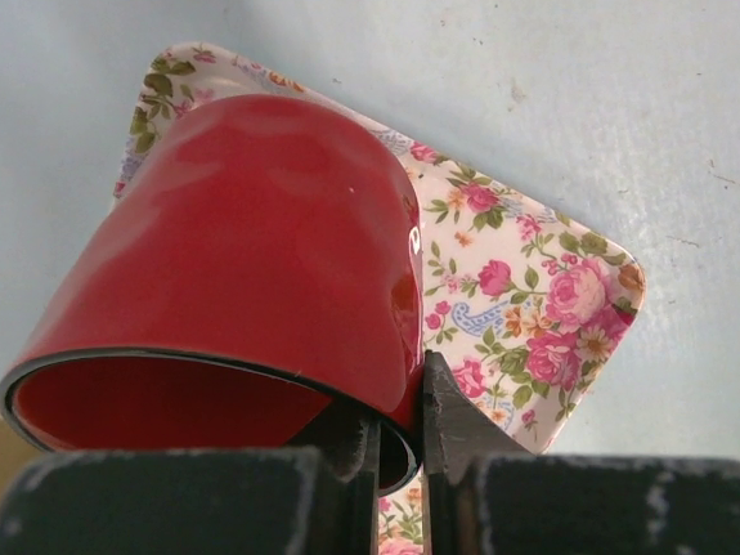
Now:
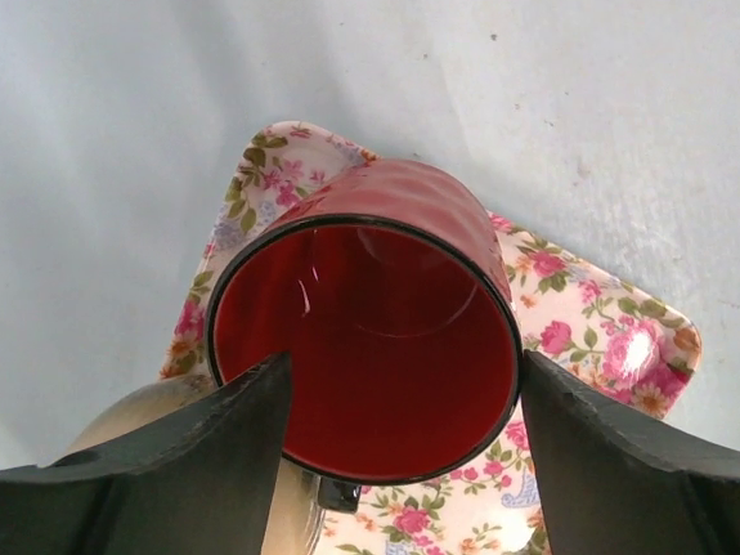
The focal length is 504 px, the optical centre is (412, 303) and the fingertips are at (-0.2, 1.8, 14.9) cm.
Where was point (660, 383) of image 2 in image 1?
[605, 325]
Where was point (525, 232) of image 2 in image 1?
[451, 161]
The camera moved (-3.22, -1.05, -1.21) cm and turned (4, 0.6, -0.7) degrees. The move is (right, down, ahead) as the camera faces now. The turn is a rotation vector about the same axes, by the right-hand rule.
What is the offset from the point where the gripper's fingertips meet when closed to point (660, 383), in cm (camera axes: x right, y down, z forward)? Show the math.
In image 1: (605, 325)
Lens distortion: small
Without the rotation = (605, 325) rotated by (-4, -0.6, 0.7) degrees = (600, 363)
Disparity in x = 600 − 660 = -60 px
Pixels from centre = 600 − 412 = 188 px
Depth = (focal length × move right − pixels from centre × move ahead) / disparity = (504 × (-3.22) − 188 × (-1.21)) / (-60) = (-1622.88 − (-227.48)) / (-60) = -1395.4 / (-60) = 23.3 cm
Right of the camera = (x − centre x) × depth / focal length = (660 − 412) × 23.3 / 504 = 11.5 cm
Down from the camera = (y − centre y) × depth / focal length = (383 − 303) × 23.3 / 504 = 3.7 cm
Offset = (right, down, depth) − fingertips = (11.5, 3.7, 23.3) − (-0.2, 1.8, 14.9) = (11.7, 1.9, 8.4) cm
Between the fingers? no
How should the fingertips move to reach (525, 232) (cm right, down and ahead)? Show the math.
In image 1: (451, 161)
Lens distortion: small
Without the rotation = (451, 161) rotated by (-4, -0.6, 0.7) degrees = (447, 199)
Disparity in x = 447 − 525 = -78 px
Pixels from centre = 447 − 412 = 35 px
Depth = (focal length × move right − pixels from centre × move ahead) / disparity = (504 × (-3.22) − 35 × (-1.21)) / (-78) = (-1622.88 − (-42.35)) / (-78) = -1580.53 / (-78) = 20.3 cm
Right of the camera = (x − centre x) × depth / focal length = (525 − 412) × 20.3 / 504 = 4.6 cm
Down from the camera = (y − centre y) × depth / focal length = (232 − 303) × 20.3 / 504 = -2.9 cm
Offset = (right, down, depth) − fingertips = (4.6, -2.9, 20.3) − (-0.2, 1.8, 14.9) = (4.8, -4.7, 5.4) cm
Between the fingers? no
